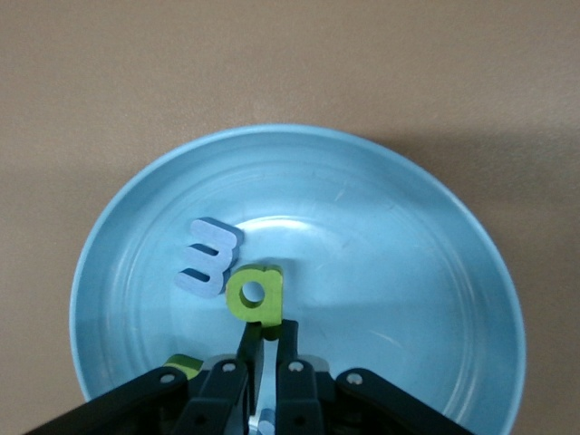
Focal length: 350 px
Q: What is the length of the pale blue foam letter at (208, 257) at its widest or tallest, whichever is longer?
A: Estimated 3.8 cm.
Q: what is distance between the pale blue foam letter at (208, 257) and the lime-green lower-case foam letter at (254, 294)
A: The distance is about 2.8 cm.
Q: Can I get the width of the pale blue foam letter at (208, 257)?
A: I'd estimate 2.4 cm.
